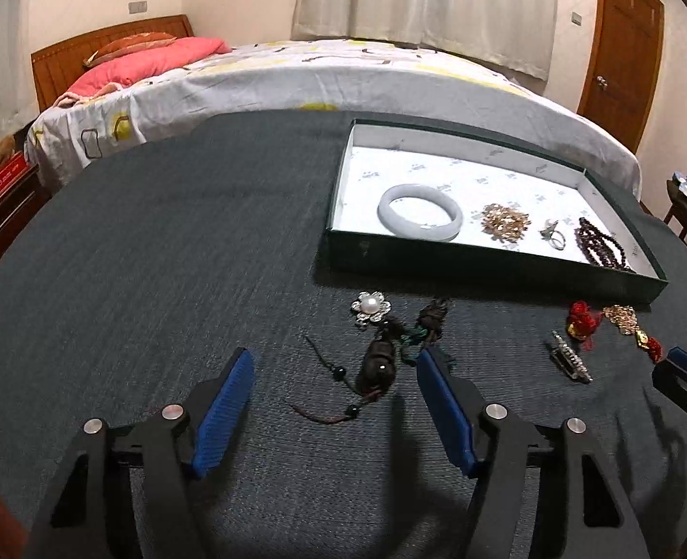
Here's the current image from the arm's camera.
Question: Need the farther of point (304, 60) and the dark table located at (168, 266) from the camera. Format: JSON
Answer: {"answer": "point (304, 60)"}

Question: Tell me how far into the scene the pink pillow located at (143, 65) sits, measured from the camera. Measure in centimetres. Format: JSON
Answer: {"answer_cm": 71.1}

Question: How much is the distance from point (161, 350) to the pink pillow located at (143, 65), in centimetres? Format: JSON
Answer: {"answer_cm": 122.8}

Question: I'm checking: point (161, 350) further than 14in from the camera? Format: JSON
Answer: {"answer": false}

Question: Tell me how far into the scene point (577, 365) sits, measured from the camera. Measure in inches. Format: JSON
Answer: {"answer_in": 5.3}

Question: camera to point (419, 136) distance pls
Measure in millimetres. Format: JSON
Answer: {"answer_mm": 305}

